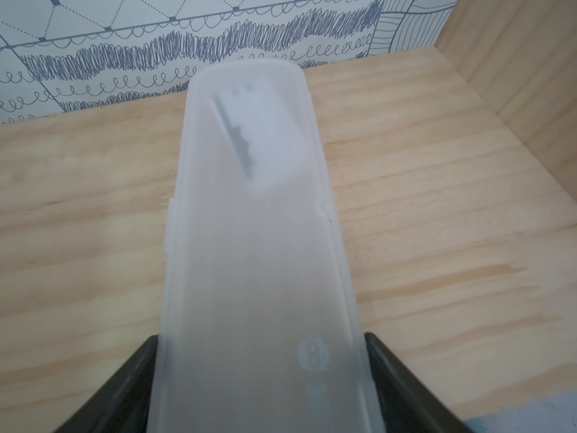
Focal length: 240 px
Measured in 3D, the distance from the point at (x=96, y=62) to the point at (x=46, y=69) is 2.2 in.
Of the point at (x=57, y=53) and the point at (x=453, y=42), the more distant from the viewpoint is the point at (x=57, y=53).
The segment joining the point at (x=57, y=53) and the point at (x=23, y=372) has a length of 12.0 in.
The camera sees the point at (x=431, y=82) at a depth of 7.0 in.
